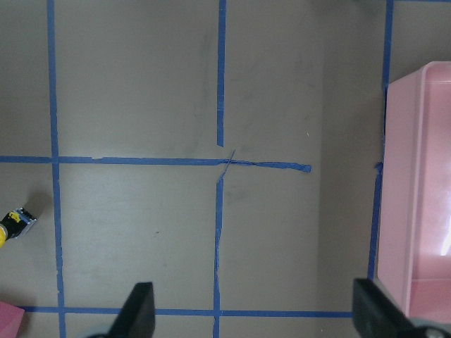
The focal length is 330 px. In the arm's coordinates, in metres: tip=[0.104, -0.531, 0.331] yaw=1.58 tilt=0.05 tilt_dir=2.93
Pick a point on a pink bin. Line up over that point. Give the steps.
Pink bin: at (412, 175)
Spot straight below the gripper: (234, 196)
Offset right in the picture ≈ 0.212 m
Offset up in the picture ≈ 0.034 m
Picture right, in the arm's axes = (cos(yaw), sin(yaw)) = (cos(1.58), sin(1.58)) = (-0.009, 1.000)
Picture up, in the arm's axes = (-sin(yaw), cos(yaw)) = (-1.000, -0.009)
Move = offset right × picture right + offset up × picture up = 0.212 × (-0.009, 1.000) + 0.034 × (-1.000, -0.009) = (-0.036, 0.212) m
Goal = tip + move = (0.104, -0.531) + (-0.036, 0.212) = (0.068, -0.319) m
Length of the move = √((-0.036)² + 0.212²) = 0.215 m
Lined up already (within 0.02 m)? 0.215 ≥ 0.02, so no
